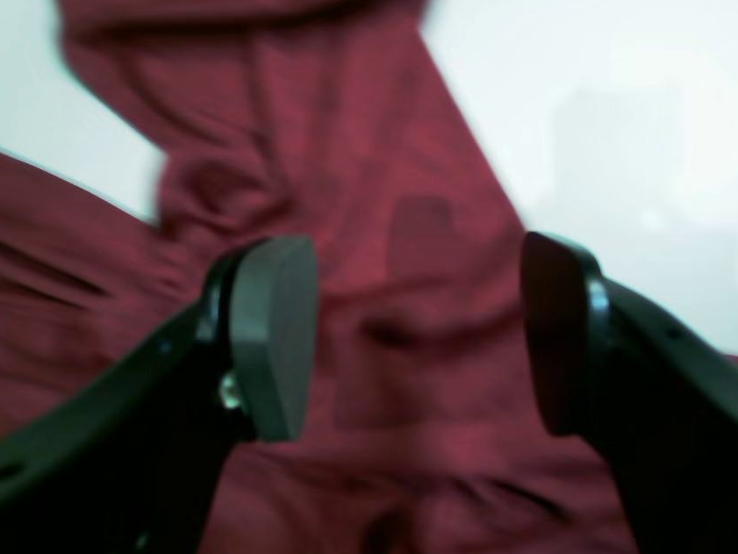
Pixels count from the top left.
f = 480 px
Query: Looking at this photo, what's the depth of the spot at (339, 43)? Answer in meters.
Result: 0.192
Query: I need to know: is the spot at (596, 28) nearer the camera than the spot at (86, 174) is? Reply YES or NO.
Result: YES
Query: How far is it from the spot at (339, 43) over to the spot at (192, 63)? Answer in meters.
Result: 0.060
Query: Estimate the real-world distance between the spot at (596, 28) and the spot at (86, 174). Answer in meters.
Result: 0.211
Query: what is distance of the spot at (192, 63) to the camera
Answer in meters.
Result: 0.202
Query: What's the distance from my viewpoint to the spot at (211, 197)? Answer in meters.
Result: 0.206
